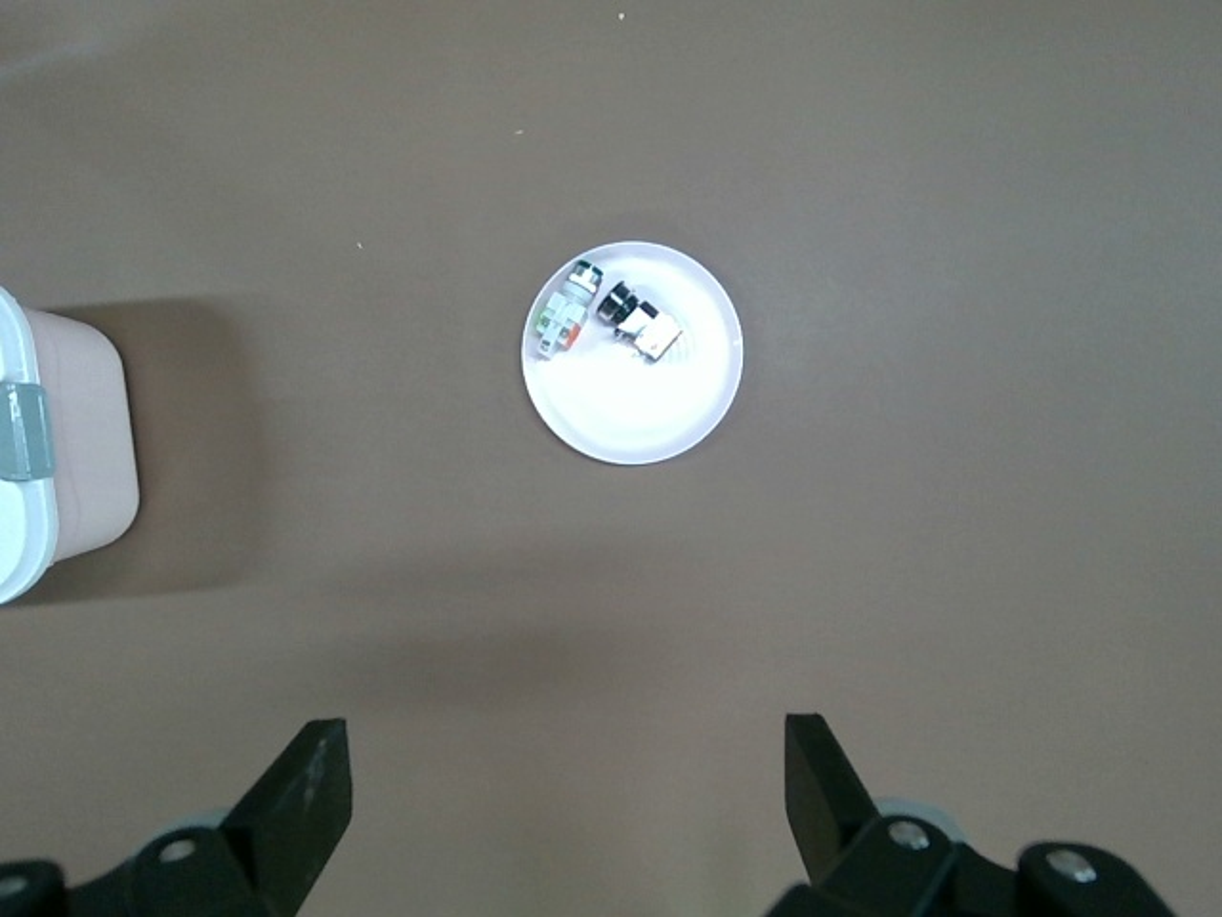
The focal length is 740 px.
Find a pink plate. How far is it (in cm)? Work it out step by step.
Location: (631, 409)
Edges: (632, 241), (632, 465)
Size in the image = 465 - 241 = 224 px
True size ~ 18.8 cm
Depth = focal length * true size / size in the image = 740 * 18.8 / 224 = 62.1 cm
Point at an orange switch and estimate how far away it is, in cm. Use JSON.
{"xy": [638, 319], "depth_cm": 61.8}
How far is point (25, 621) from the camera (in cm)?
66.3
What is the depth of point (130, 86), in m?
0.632
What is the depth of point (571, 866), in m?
0.661
